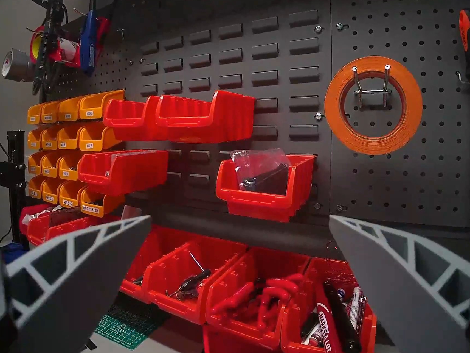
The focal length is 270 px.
Query: Would the orange tape roll at (370, 67) go between two walls 27 centimetres apart? True or false?
Result: true
Query: How far apart are the orange tape roll at (370, 67) and the pegboard at (234, 25) in real space, point to point? In cm, please. Just the number.
Result: 30.6
Query: depth of the pegboard at (234, 25)
In cm, please. Just the number.
Result: 51.6
